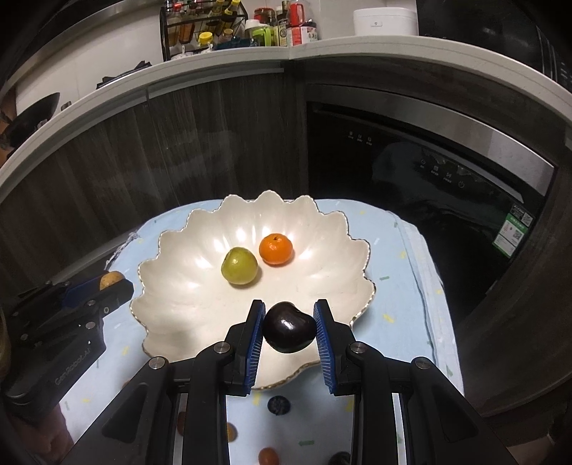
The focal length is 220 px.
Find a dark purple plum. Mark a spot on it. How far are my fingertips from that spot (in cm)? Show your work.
Where the fingertips would meet: pixel (289, 308), depth ≈ 12.9 cm
Dark purple plum: pixel (289, 327), depth ≈ 10.4 cm
Ahead = object depth − fingertip depth = 10.4 − 12.9 = -2.5 cm
Right of the fingertips ≈ 0.0 cm
Down from the fingertips ≈ 0.3 cm
Straight-line distance = √(ahead² + right² + down²) = √((-2.5)² + 0.0² + 0.3²) = 2.5 cm
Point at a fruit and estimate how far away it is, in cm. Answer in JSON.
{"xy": [111, 280], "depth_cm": 13.7}
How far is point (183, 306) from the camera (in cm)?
26.3
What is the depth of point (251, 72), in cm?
42.3
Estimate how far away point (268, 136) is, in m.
0.57
